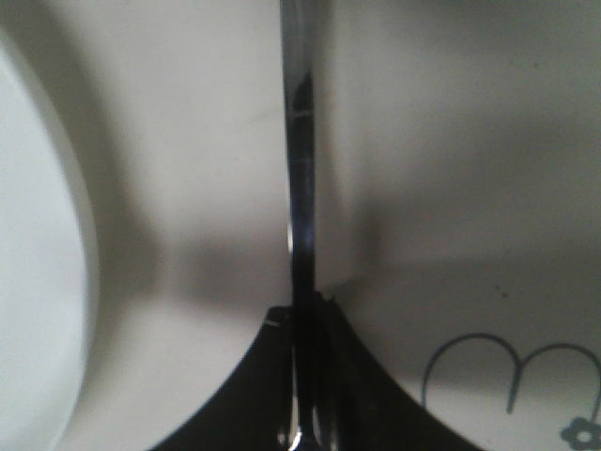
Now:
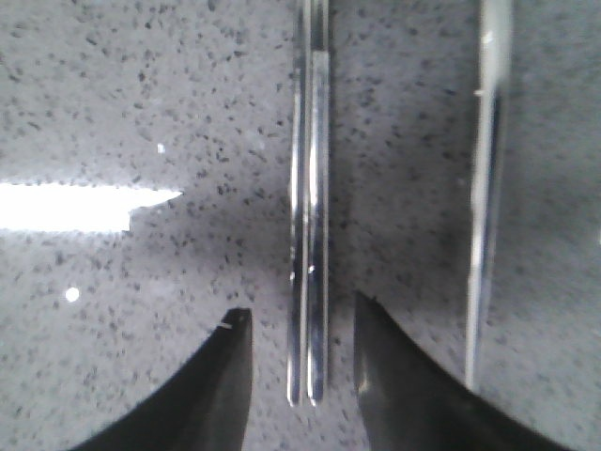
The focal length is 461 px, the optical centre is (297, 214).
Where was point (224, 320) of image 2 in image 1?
on the gripper
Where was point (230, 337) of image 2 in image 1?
on the gripper
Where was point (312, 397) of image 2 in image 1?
out of view
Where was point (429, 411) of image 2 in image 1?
on the gripper
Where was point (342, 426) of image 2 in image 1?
out of view
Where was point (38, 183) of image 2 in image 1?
out of view
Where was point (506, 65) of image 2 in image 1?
out of view
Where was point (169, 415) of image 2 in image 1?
on the gripper
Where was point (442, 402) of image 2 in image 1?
on the gripper
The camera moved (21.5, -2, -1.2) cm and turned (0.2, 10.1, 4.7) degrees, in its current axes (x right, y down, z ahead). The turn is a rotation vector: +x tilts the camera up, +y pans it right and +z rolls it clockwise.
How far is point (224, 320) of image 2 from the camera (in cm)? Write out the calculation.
In image 1: it moves with the camera, so can't triangulate
Estimated depth ≈ 10.4 cm
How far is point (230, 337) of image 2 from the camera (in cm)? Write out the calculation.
In image 1: it moves with the camera, so can't triangulate
Estimated depth ≈ 9.5 cm
